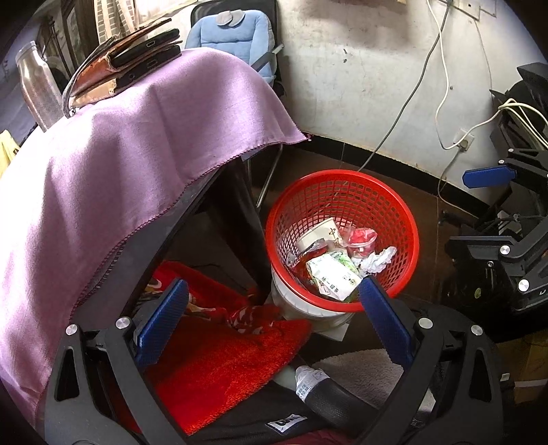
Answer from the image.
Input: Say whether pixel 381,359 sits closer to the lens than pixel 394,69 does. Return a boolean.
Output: true
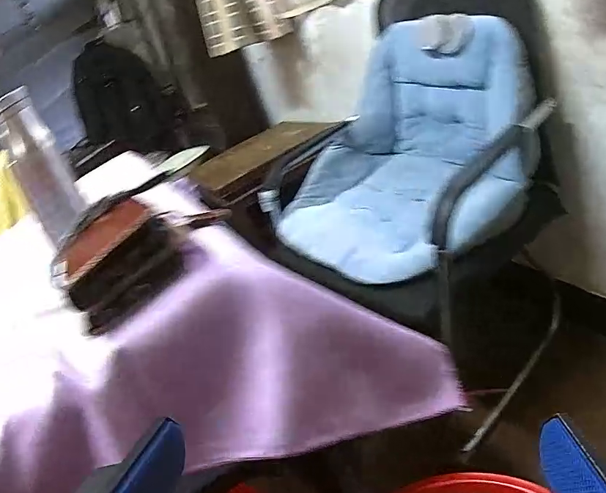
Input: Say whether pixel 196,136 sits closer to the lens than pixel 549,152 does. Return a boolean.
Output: false
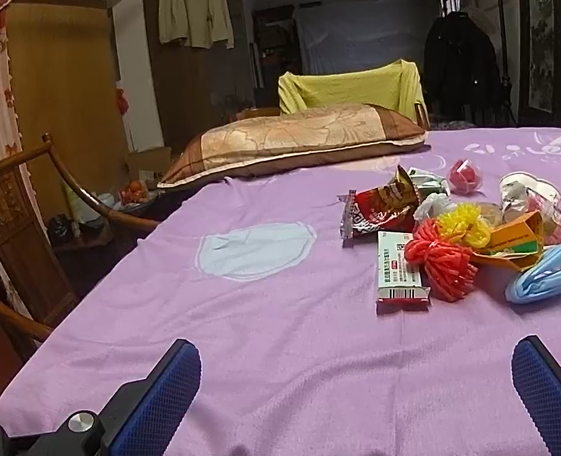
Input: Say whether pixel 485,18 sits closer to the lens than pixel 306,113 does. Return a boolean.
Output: false
